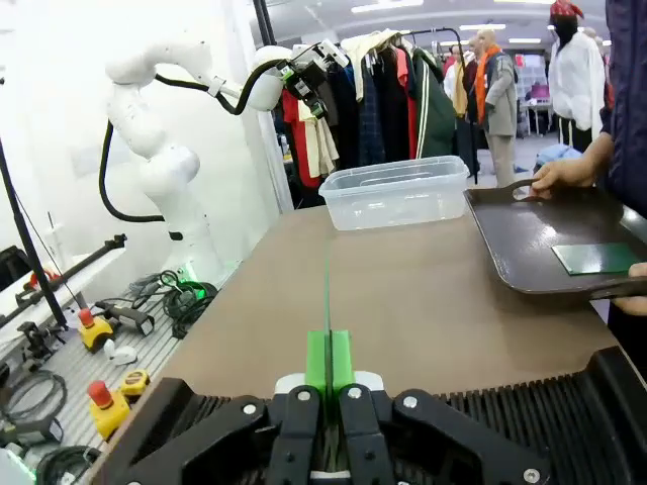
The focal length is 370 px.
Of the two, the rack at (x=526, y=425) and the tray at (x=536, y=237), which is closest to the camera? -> rack
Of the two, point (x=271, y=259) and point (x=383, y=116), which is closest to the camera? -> point (x=271, y=259)
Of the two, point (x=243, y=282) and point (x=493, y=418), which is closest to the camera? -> point (x=493, y=418)
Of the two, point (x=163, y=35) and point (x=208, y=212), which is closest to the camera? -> point (x=163, y=35)
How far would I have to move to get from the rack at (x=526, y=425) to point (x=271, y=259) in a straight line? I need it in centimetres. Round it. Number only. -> 59
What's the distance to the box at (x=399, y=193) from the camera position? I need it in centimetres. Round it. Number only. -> 73
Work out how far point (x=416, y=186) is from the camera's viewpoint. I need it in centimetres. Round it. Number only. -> 72
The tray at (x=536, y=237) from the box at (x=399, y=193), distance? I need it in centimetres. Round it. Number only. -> 32
